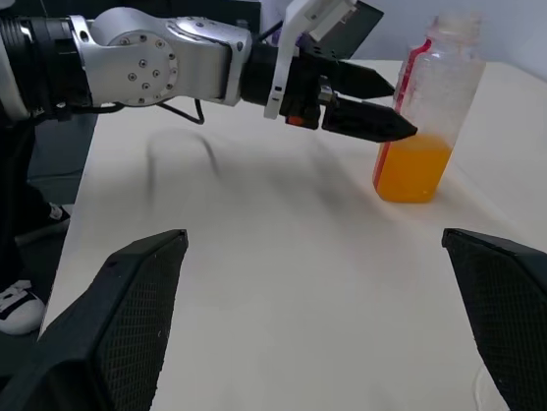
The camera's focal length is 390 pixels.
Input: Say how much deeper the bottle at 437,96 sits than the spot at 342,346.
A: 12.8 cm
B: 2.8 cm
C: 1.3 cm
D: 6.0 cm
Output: D
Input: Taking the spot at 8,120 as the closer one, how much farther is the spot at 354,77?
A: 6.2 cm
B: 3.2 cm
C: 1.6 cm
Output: A
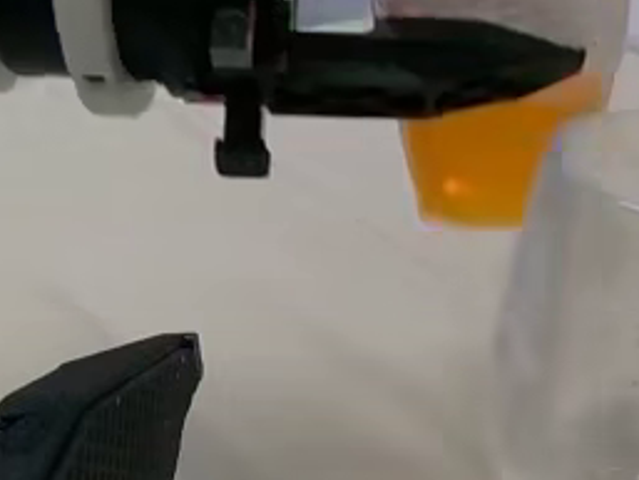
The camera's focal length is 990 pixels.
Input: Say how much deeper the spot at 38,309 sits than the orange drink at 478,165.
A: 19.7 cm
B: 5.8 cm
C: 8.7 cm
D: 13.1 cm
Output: A
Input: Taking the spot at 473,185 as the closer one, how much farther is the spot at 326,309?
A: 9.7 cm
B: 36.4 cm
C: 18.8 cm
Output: C
